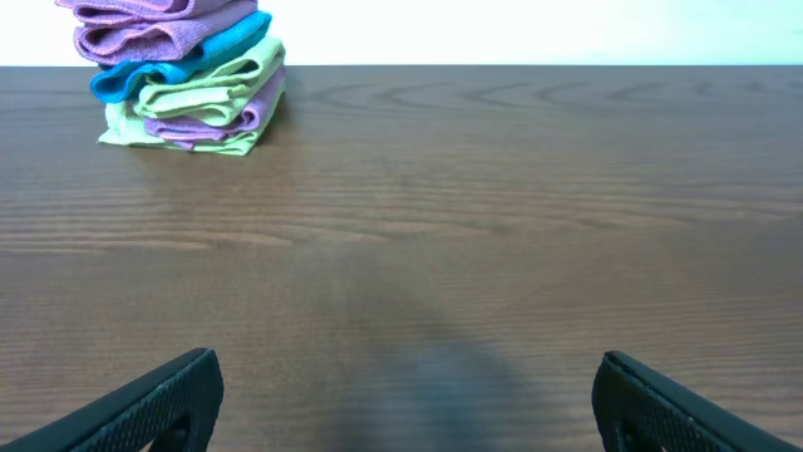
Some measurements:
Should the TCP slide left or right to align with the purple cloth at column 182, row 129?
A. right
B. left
B
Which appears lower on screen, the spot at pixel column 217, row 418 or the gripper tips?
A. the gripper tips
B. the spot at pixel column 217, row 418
B
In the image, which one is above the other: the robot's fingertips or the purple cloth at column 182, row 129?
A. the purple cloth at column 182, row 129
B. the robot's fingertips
A
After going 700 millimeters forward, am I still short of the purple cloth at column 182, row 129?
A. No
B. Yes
A
